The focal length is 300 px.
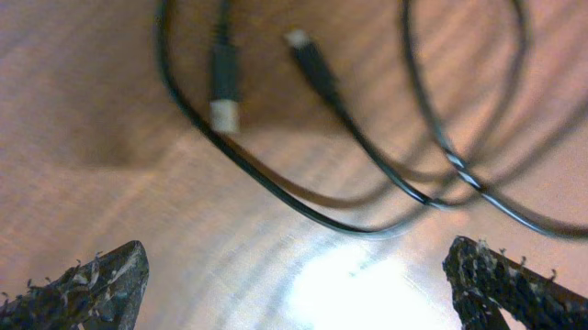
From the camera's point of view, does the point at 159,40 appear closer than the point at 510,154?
Yes

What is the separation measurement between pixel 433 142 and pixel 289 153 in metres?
0.067

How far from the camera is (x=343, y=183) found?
0.448 ft

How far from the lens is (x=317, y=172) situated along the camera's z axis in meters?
0.134

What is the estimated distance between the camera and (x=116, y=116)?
0.396 ft

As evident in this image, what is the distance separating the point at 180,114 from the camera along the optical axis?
4.86 inches

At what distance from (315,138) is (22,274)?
139mm

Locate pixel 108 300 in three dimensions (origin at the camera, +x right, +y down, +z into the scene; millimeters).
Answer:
(-47, 35, 76)

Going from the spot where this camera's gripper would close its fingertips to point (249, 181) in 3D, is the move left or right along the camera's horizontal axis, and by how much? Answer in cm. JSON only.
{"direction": "left", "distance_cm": 1.8}

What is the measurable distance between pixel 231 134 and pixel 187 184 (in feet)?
0.096

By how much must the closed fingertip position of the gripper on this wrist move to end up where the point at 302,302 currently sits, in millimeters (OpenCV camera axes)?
(6, 33, 50)

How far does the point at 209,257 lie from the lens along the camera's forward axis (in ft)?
0.444

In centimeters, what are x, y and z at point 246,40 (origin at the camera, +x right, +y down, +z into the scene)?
(-1.8, -5.0, 12.2)

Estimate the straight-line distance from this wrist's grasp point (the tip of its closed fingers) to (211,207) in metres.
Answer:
0.053

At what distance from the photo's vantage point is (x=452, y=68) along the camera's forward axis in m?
0.133

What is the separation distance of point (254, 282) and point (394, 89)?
0.109m

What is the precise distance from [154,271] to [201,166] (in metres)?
0.053

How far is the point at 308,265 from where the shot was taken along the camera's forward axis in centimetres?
14.1

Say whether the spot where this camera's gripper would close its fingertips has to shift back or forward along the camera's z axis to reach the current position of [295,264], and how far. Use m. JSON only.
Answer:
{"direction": "forward", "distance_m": 0.046}

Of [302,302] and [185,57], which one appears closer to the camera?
[185,57]

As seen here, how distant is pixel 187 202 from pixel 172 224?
0.040 feet

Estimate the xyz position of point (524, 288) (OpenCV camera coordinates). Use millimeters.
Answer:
(52, 28, 66)

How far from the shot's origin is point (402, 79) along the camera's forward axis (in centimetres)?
13.2

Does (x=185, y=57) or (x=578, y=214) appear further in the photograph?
(x=578, y=214)

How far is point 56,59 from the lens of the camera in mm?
115
